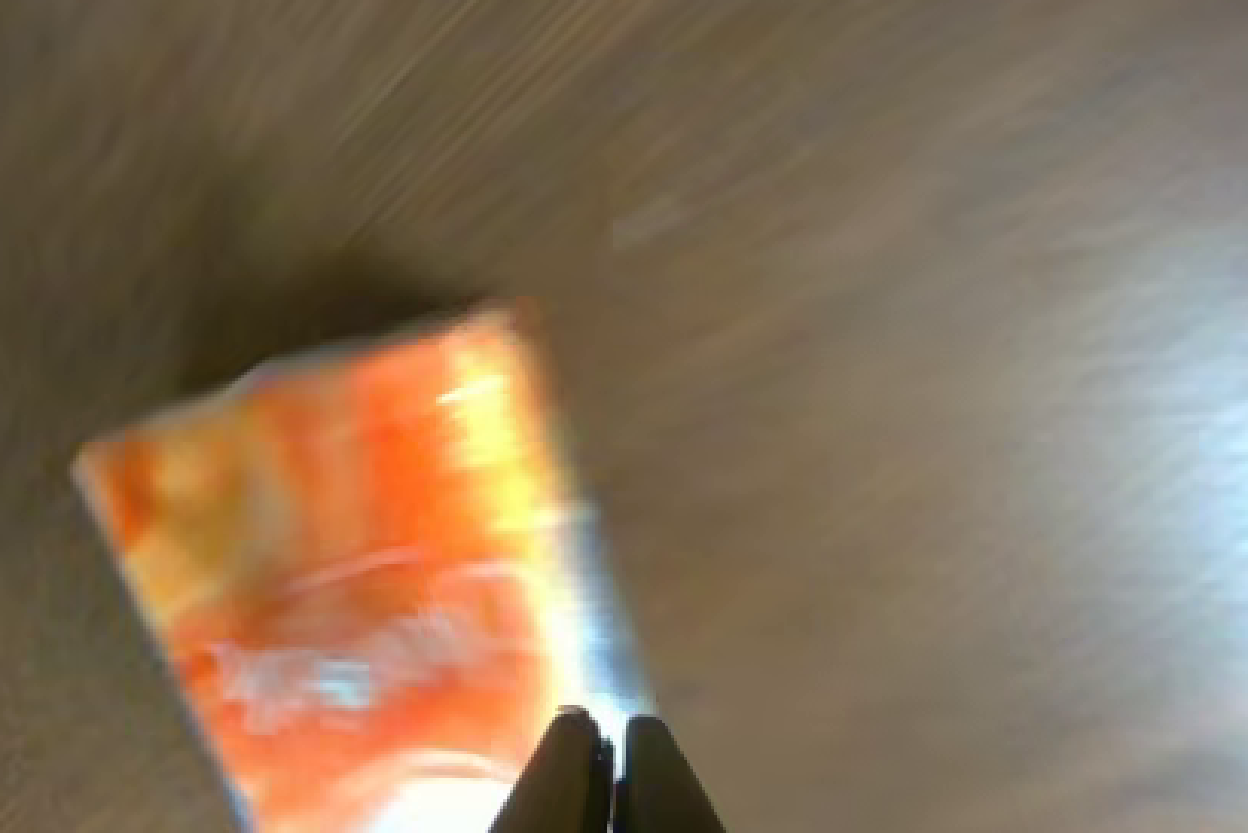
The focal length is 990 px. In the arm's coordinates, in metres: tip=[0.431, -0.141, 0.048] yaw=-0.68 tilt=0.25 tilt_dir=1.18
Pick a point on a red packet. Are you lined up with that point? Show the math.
Red packet: at (453, 633)
Spot straight below the gripper: (630, 575)
Gap right in the image ≈ -0.023 m
Gap up in the image ≈ -0.003 m
Image right, in the arm's axes = (cos(yaw), sin(yaw)) = (cos(-0.68), sin(-0.68)) = (0.778, -0.629)
Image up, in the arm's axes = (-sin(yaw), cos(yaw)) = (0.629, 0.778)
Move = gap right · image right + gap up · image up = -0.023 · (0.778, -0.629) + (-0.003) · (0.629, 0.778) = (-0.020, 0.012) m
Goal = tip + move = (0.431, -0.141) + (-0.020, 0.012) = (0.411, -0.129) m
Length of the move = √((-0.020)² + 0.012²) = 0.023 m
Lined up (within 0.02 m)? 0.023 ≥ 0.02, so no
